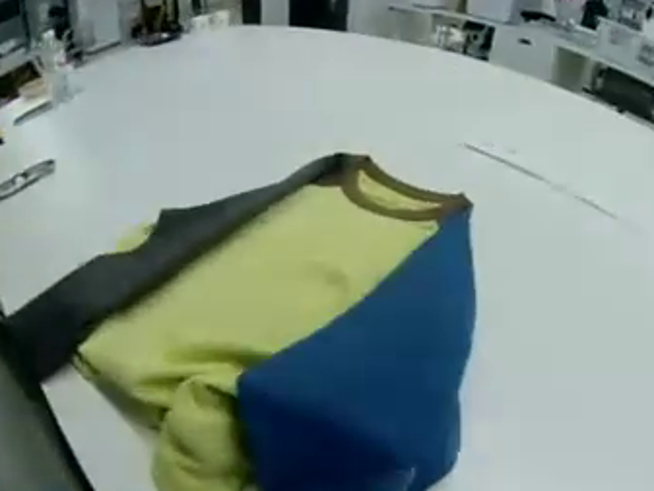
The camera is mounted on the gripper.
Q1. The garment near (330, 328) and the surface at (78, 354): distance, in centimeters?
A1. 20.2 centimeters.

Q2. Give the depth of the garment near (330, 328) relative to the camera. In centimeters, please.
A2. 25.7 centimeters.

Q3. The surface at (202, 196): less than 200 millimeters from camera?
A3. No.

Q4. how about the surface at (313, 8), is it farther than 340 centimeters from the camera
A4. No.

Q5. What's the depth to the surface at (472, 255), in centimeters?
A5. 35.2 centimeters.

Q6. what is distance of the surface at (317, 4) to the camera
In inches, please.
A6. 97.7 inches.

